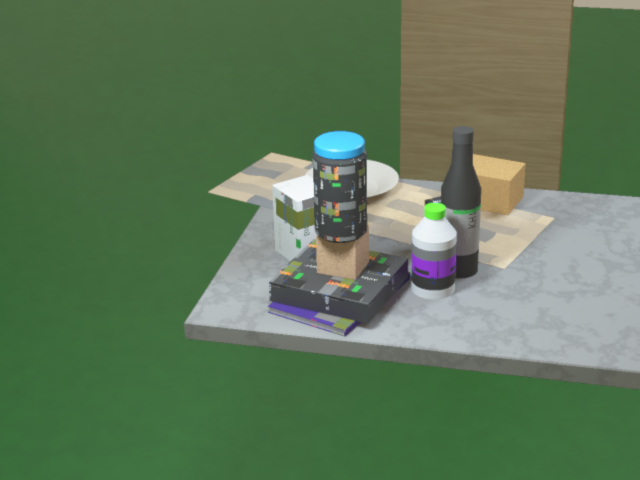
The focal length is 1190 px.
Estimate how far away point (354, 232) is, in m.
1.684
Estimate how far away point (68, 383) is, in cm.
323.4
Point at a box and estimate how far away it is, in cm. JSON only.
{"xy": [342, 257], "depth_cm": 171.5}
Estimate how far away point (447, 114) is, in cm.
345.2
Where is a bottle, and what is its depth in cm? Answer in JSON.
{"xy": [463, 202], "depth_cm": 175.1}
